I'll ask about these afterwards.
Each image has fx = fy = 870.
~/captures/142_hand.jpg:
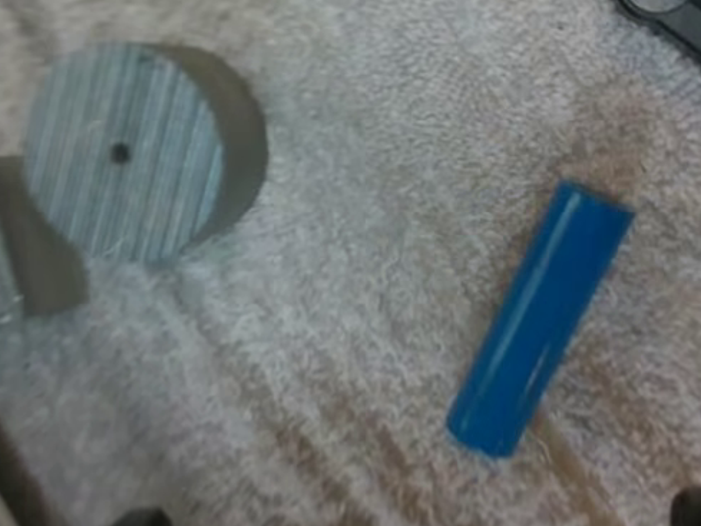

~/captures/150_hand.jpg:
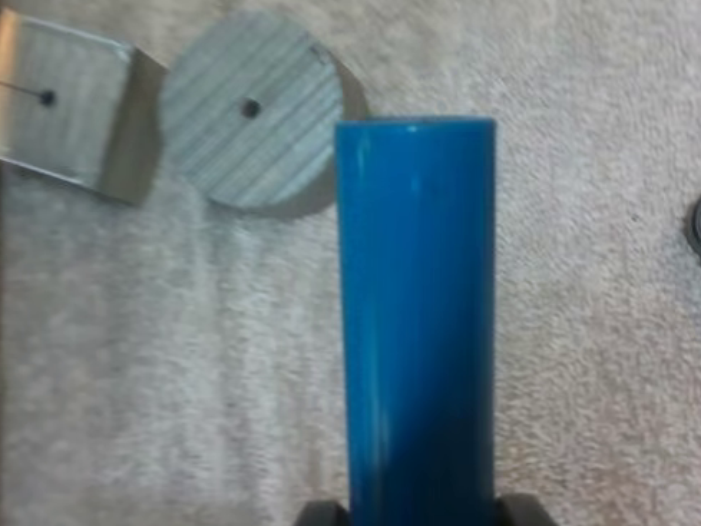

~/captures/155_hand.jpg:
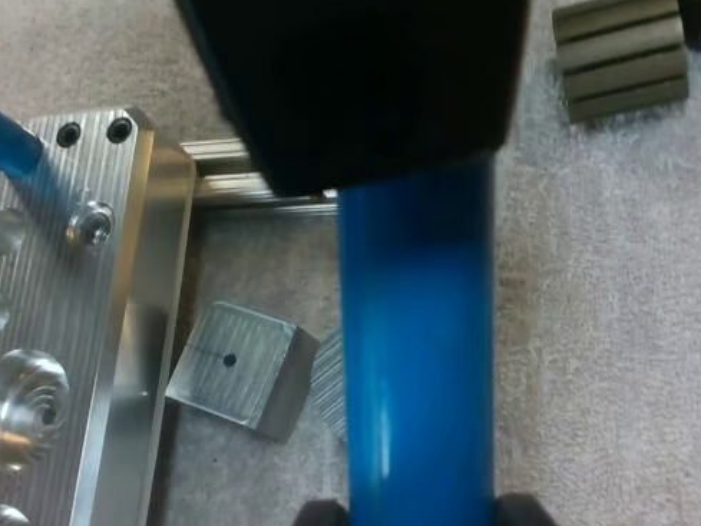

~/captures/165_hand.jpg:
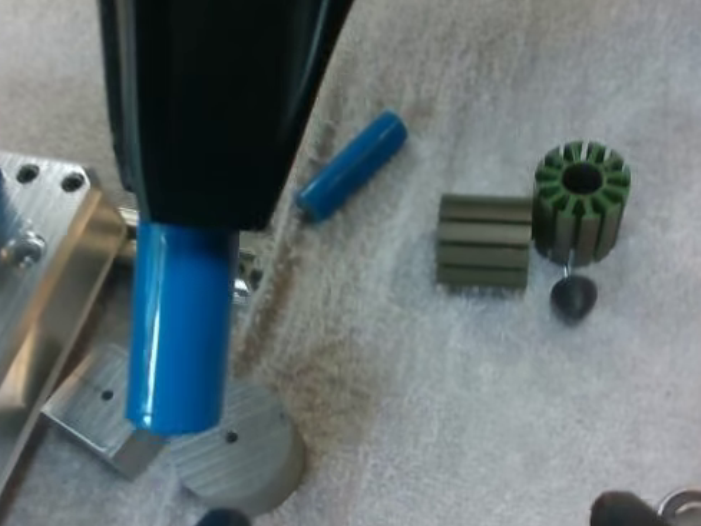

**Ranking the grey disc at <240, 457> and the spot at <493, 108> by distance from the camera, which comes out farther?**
the spot at <493, 108>

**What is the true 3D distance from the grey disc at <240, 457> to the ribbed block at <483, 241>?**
13.4 centimeters

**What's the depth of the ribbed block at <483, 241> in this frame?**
36.7 centimeters

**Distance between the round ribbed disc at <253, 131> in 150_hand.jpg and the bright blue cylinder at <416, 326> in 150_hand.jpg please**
15.1 centimeters

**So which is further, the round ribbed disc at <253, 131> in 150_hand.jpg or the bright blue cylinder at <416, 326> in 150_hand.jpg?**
the round ribbed disc

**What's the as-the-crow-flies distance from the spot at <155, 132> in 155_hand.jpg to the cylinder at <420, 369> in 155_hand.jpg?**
26.5 centimeters

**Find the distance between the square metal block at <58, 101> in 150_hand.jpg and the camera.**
23.8 centimeters

